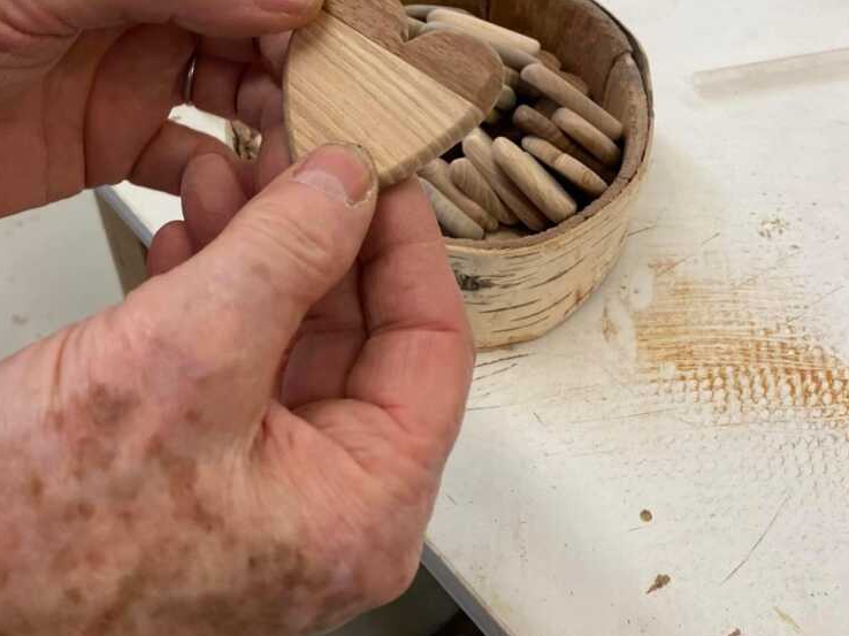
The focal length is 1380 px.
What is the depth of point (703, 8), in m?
0.689
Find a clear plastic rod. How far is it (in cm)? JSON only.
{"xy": [803, 70], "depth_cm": 65.4}
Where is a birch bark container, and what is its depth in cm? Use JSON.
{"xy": [611, 78], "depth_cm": 56.2}
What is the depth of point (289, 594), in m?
0.404
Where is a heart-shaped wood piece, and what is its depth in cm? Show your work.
Pixel: (382, 84)
Endpoints: (289, 62), (492, 104)
Apparent size = √((492 - 289)² + (104 - 62)²) = 207 px
True size ≈ 7.4 cm
Distance = focal length × true size / apparent size = 1380 × 7.4 / 207 = 49.3 cm
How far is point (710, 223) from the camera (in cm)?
58.5
